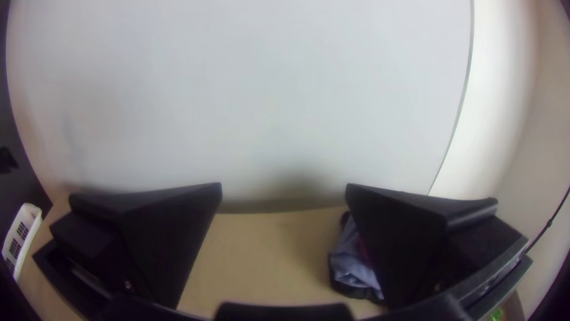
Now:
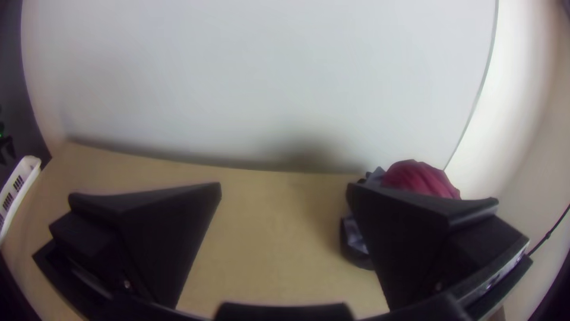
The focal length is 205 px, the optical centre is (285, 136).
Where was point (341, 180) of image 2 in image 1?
[329, 215]
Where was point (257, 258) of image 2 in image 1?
[253, 297]
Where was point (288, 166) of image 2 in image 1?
[278, 202]
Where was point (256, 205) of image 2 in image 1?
[248, 249]
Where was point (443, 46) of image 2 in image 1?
[421, 63]
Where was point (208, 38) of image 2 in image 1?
[184, 90]
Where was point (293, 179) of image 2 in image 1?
[281, 219]
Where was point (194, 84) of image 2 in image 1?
[177, 134]
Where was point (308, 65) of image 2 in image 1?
[284, 107]
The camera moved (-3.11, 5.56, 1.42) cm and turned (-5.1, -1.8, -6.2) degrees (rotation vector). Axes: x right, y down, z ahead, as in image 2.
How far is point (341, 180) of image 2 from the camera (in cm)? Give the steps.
In image 1: (329, 215)
Lens distortion: too large to triangulate
Depth ≈ 45.4 cm
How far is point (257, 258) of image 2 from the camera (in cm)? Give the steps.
In image 1: (253, 297)
Lens distortion: too large to triangulate
Depth ≈ 28.8 cm
